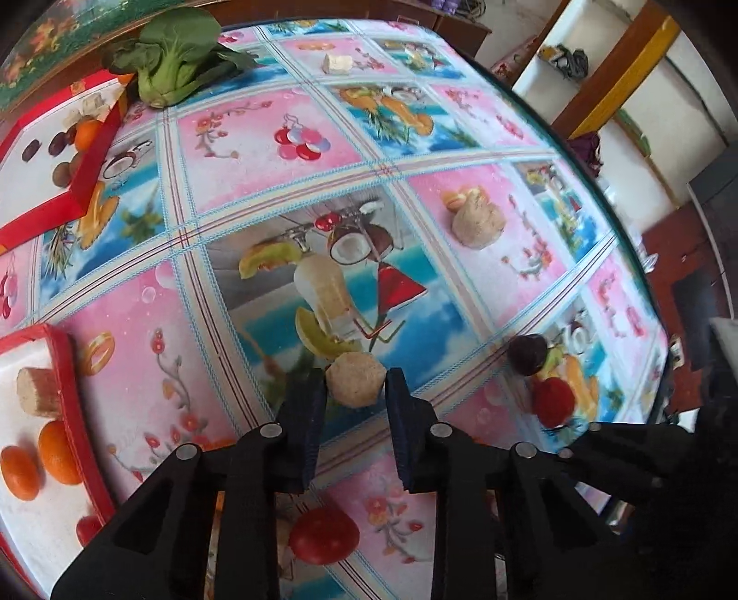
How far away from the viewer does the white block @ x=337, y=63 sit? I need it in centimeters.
22.4
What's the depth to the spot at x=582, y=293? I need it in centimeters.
20.9
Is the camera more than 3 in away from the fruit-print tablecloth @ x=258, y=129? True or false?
True.
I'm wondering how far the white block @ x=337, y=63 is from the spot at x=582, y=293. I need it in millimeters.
342
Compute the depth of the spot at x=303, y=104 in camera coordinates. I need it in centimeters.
20.7
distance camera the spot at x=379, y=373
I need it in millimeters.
117
